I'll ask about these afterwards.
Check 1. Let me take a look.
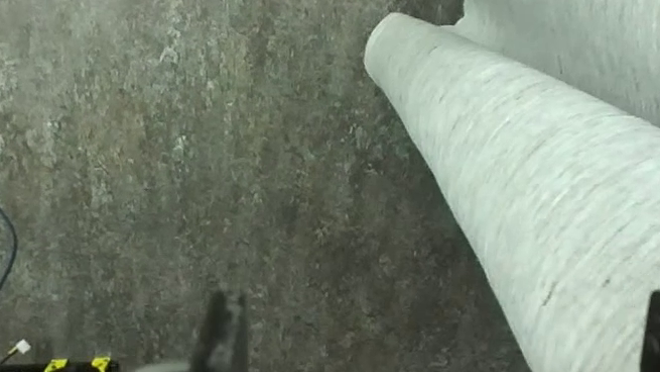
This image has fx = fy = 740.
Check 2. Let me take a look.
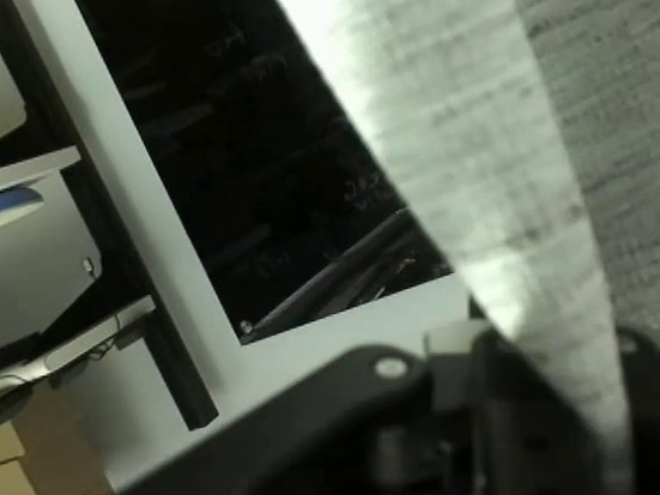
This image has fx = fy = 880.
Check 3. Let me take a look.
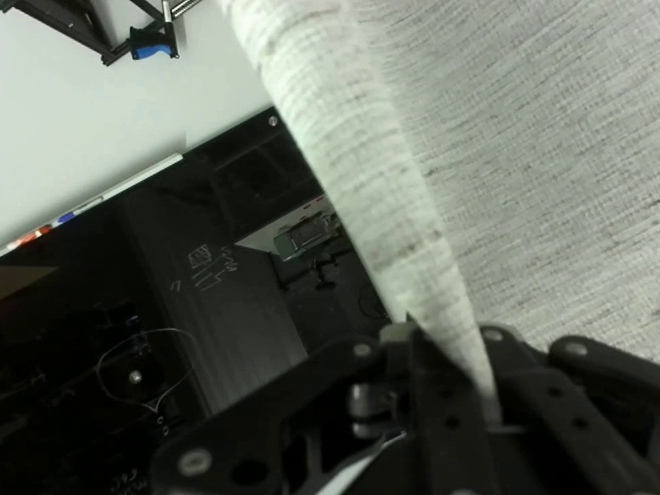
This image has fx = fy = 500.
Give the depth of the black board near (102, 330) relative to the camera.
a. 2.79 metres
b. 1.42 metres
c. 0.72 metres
b
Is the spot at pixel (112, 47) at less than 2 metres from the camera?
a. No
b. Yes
b
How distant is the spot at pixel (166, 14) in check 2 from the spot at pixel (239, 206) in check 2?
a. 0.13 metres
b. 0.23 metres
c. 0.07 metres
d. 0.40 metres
d
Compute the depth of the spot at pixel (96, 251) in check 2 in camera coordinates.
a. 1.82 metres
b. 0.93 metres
a
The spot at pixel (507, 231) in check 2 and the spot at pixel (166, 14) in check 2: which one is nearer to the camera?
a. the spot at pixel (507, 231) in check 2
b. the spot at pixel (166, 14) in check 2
a
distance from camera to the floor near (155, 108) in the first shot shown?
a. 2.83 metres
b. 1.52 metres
b
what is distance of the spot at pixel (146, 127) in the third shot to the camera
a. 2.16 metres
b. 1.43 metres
b
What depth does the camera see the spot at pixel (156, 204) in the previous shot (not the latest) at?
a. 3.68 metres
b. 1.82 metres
b
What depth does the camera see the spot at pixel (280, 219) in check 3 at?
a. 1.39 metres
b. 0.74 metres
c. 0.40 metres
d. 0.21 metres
a
